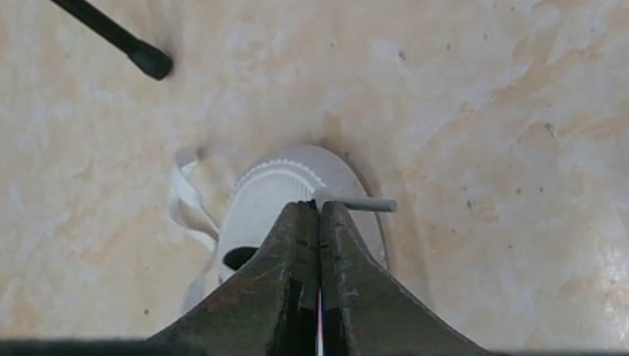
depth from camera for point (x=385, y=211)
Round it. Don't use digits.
thirty-three centimetres
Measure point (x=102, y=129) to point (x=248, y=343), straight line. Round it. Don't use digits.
forty-three centimetres
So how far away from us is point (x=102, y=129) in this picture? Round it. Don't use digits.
forty-seven centimetres
